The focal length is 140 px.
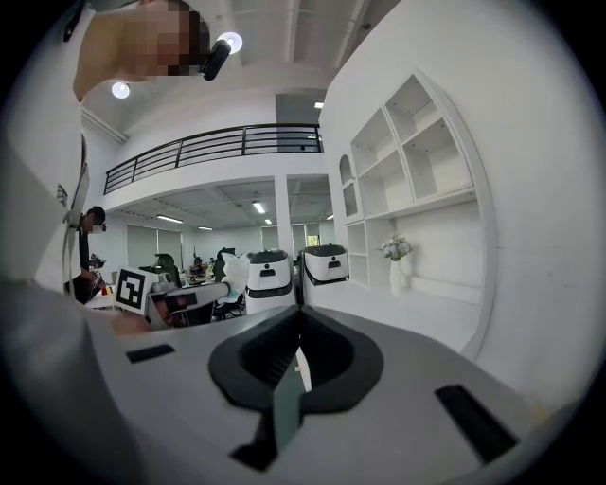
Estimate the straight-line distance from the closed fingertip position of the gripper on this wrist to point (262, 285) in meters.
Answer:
1.513

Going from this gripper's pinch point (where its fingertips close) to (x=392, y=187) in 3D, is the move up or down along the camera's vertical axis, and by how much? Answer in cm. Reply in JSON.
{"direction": "up", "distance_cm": 43.5}

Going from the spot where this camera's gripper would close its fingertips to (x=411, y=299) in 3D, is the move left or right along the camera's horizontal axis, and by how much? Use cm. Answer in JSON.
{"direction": "right", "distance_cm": 62.7}

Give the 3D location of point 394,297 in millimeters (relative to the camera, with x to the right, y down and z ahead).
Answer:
(550, 363, 734)

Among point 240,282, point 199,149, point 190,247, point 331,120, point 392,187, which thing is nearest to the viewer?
point 240,282

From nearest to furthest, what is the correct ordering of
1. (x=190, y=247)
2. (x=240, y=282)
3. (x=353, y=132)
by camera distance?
(x=240, y=282) < (x=353, y=132) < (x=190, y=247)

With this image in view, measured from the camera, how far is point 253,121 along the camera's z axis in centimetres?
257.3

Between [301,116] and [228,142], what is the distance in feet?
8.163

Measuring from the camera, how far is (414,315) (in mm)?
507

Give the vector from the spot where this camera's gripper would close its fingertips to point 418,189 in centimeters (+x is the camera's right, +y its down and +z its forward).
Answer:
(57.8, -28.7, 46.2)

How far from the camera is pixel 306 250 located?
1848 mm

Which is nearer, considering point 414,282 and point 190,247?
point 414,282

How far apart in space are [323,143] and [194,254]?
5.983 m

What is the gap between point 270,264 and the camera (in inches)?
59.55

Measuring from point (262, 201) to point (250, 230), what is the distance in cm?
187.4

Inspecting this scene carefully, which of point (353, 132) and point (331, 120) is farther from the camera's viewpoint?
point (331, 120)

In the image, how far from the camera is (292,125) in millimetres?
2550

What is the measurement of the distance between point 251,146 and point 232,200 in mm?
1689

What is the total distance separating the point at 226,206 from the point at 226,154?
6.205 feet

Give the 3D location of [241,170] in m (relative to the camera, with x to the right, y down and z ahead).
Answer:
(-1.061, -1.162, 2.248)

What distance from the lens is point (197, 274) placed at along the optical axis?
5.066m

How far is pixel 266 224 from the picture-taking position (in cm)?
523.3

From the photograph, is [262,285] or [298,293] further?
[298,293]

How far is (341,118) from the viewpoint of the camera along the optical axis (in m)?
1.584

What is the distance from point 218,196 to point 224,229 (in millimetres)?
2343

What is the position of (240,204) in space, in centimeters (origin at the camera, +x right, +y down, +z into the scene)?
(-180.7, -96.3, 386.1)

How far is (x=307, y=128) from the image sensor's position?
2.648m
